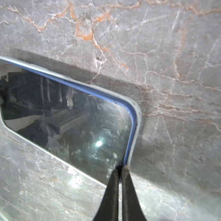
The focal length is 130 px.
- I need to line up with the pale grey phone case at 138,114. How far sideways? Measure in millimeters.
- right by 14 millimeters
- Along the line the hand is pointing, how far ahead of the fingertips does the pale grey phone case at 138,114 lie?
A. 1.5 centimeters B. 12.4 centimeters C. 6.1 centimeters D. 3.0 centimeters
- A. 1.5 centimeters
